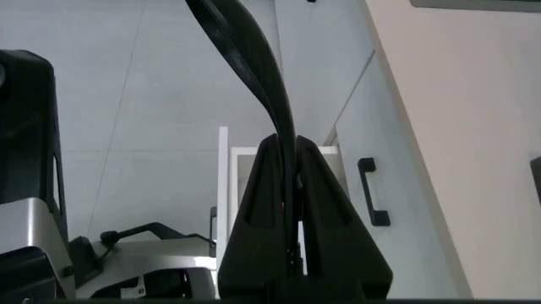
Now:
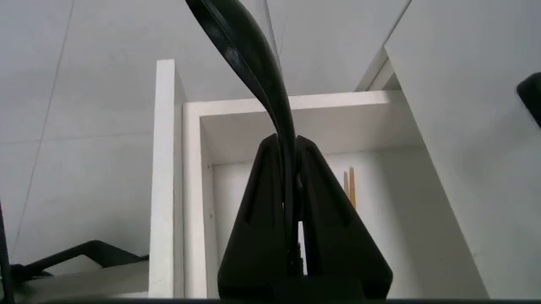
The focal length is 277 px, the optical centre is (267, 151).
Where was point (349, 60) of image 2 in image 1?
[323, 125]
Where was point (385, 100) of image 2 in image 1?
[335, 154]
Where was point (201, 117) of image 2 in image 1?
[238, 156]
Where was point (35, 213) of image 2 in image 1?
[104, 203]
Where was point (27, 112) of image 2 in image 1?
[99, 129]
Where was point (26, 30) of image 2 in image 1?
[100, 66]
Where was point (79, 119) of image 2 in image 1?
[136, 137]
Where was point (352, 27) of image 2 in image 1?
[325, 107]
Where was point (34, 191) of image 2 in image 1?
[103, 187]
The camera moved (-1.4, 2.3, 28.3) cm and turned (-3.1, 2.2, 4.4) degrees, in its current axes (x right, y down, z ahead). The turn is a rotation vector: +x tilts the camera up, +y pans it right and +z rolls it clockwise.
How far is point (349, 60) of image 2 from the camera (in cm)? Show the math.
In image 1: (323, 125)
Lens distortion: small
Without the rotation = (323, 125) rotated by (3.1, -2.2, -4.4) degrees = (310, 106)
Shift in y = 106 - 60 = 46 px
Pixels from centre = 106 - 151 = -45 px
Depth = (focal length * move down - pixels from centre * move ahead) / shift = (277 * 2.3 - (-45) * 28.3) / 46 = (637.1 - (-1273.5)) / 46 = 1910.6 / 46 = 41.5 cm
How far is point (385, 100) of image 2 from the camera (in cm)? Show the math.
In image 1: (335, 154)
Lens distortion: small
Without the rotation = (335, 154) rotated by (3.1, -2.2, -4.4) degrees = (323, 134)
Shift in x = 323 - 385 = -62 px
Pixels from centre = 323 - 267 = 56 px
Depth = (focal length * move right - pixels from centre * move ahead) / shift = (277 * (-1.4) - 56 * 28.3) / (-62) = (-387.8 - 1584.8) / (-62) = -1972.6 / (-62) = 31.8 cm
